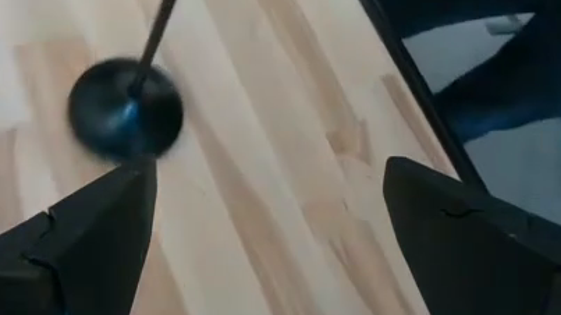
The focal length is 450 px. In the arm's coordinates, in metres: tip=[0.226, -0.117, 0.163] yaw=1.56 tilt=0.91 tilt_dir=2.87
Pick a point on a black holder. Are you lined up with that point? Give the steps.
Black holder: at (124, 101)
Where the gripper would land if lowered vertically: (155, 272)
Gap right in the image ≈ -0.030 m
Gap up in the image ≈ 0.086 m
Image right, in the arm's axes = (cos(yaw), sin(yaw)) = (cos(1.56), sin(1.56)) = (0.011, 1.000)
Image up, in the arm's axes = (-sin(yaw), cos(yaw)) = (-1.000, 0.011)
Move = gap right × image right + gap up × image up = -0.030 × (0.011, 1.000) + 0.086 × (-1.000, 0.011) = (-0.086, -0.029) m
Goal = tip + move = (0.226, -0.117) + (-0.086, -0.029) = (0.140, -0.146) m
Distance to move = √((-0.086)² + (-0.029)²) = 0.091 m
Lined up (within 0.02 m)? 0.091 ≥ 0.02, so no
